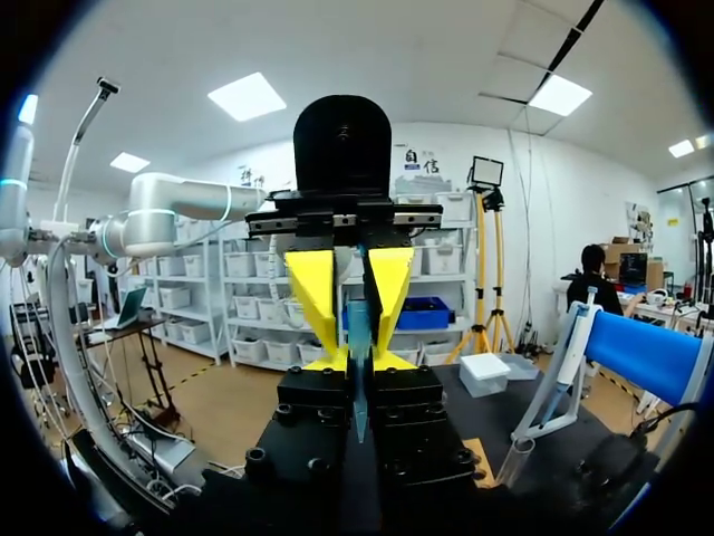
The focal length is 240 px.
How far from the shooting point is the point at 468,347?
194.7cm

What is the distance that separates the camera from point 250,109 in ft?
5.952

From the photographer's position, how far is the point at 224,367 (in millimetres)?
2001

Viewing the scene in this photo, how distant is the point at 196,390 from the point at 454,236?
8.356 feet

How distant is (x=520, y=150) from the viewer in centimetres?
212.6

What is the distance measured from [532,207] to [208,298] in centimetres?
366.6

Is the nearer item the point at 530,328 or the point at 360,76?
the point at 360,76

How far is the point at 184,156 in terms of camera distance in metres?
2.495

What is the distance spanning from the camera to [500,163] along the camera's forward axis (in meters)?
1.479

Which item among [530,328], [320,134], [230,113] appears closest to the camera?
[320,134]

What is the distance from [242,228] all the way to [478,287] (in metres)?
2.130

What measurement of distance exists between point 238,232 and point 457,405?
7.293 feet

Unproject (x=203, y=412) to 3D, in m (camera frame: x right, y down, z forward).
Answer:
(-1.196, 1.147, 1.197)

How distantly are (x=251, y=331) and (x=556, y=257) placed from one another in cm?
358.4

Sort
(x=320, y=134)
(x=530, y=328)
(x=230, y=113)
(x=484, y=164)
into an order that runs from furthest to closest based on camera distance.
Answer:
(x=530, y=328) → (x=230, y=113) → (x=484, y=164) → (x=320, y=134)

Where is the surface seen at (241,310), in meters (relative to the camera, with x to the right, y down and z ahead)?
(-1.203, 0.501, 2.105)

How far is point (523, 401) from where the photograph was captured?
15.19 inches

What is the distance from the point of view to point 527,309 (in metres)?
2.108

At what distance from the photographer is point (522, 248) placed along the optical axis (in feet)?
6.994

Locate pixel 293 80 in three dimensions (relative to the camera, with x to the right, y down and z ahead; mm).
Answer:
(-588, -1561, 1543)

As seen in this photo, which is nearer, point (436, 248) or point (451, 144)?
point (436, 248)

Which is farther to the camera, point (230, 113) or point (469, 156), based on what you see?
point (469, 156)

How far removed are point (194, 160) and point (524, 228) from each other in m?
4.533
